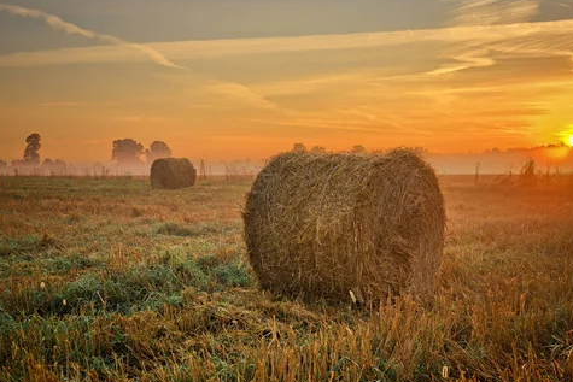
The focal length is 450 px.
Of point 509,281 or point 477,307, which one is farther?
point 509,281

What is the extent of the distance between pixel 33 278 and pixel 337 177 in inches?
208

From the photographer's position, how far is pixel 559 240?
11.1m

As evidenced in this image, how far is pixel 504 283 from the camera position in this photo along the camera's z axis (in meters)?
7.50

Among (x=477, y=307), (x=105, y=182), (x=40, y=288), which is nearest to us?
(x=477, y=307)

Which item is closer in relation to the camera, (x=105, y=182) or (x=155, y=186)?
(x=155, y=186)

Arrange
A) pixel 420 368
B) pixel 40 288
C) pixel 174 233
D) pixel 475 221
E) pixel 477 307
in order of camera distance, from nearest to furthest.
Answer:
pixel 420 368 < pixel 477 307 < pixel 40 288 < pixel 174 233 < pixel 475 221

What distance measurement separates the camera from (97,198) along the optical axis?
78.1 ft

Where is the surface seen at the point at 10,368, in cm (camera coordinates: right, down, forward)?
(-249, 160, 406)

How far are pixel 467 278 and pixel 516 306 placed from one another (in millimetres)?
2323

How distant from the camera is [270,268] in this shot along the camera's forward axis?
770 centimetres

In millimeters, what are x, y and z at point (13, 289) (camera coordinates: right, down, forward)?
(-3941, 1435, 6537)

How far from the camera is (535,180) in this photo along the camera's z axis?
32.0m

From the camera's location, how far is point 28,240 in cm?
1140

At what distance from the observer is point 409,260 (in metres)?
7.71

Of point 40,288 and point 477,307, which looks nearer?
point 477,307

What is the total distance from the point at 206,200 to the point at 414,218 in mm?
17518

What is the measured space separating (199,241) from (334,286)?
217 inches

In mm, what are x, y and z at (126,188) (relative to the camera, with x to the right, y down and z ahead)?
(-11520, -153, 32574)

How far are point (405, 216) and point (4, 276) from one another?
7.30m

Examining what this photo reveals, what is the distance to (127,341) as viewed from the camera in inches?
198

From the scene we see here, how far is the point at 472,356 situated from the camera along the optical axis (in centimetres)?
436

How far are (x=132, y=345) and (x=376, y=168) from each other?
14.8 ft
